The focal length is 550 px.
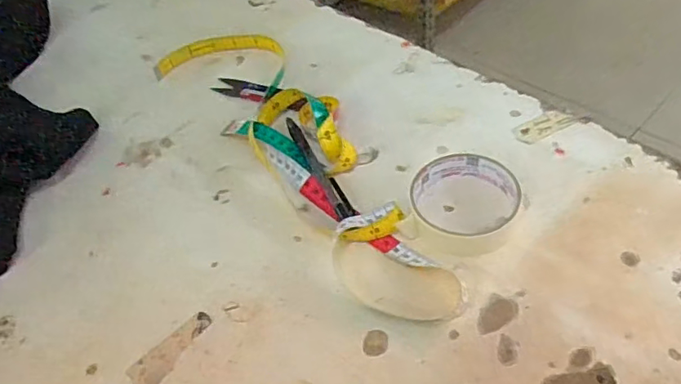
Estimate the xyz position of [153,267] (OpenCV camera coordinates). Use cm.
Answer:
(-14.8, 6.0, 43.5)

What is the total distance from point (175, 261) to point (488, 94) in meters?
0.315

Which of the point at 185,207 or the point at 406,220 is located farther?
the point at 185,207

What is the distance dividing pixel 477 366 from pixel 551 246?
108mm

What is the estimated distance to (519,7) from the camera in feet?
6.470

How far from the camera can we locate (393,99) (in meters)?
0.522

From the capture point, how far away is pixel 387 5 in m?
1.614

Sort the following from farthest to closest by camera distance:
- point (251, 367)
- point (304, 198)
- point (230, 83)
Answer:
point (230, 83)
point (304, 198)
point (251, 367)

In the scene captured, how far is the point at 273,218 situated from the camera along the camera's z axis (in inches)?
17.72

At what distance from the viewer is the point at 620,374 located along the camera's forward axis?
33.4 cm

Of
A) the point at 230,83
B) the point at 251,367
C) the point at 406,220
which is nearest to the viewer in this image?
the point at 251,367

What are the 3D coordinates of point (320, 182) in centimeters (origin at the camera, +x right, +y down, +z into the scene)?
(-1.7, -0.8, 45.3)

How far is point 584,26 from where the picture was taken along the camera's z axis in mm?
2005

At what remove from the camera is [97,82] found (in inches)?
23.57

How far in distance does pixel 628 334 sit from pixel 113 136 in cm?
47.7

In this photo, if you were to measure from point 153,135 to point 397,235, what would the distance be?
0.273 metres

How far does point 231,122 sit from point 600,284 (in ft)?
1.141

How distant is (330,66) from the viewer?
1.889 feet

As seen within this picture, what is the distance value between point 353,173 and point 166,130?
0.671ft

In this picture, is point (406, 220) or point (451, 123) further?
point (451, 123)

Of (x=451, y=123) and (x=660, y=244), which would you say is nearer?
(x=660, y=244)

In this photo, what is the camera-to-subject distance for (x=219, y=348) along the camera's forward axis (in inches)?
15.05

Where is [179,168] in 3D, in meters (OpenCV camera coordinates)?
(-0.149, -0.021, 0.505)
